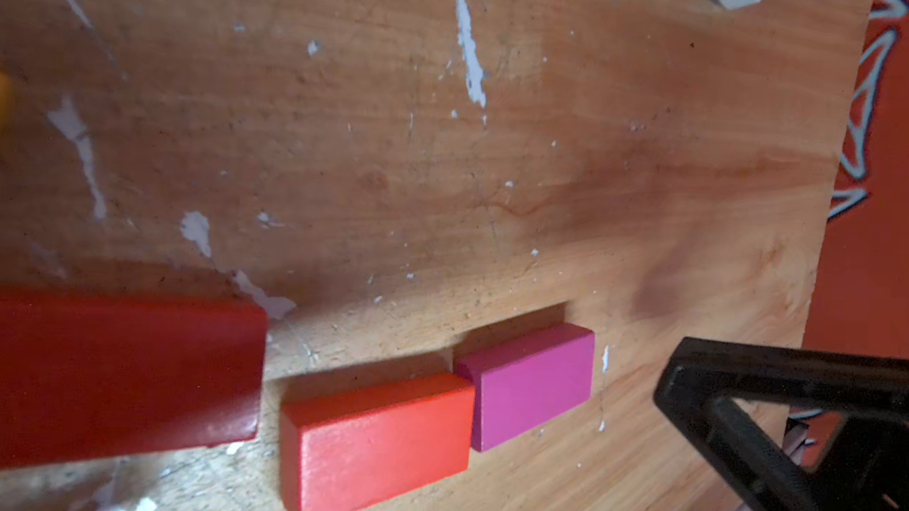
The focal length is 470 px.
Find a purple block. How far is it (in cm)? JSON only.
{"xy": [530, 377], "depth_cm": 16.4}
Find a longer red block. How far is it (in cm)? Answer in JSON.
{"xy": [12, 377], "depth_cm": 8.0}
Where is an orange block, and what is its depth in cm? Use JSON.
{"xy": [372, 444], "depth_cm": 13.0}
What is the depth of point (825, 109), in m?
0.316
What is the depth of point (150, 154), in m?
0.096
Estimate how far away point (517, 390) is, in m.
0.161
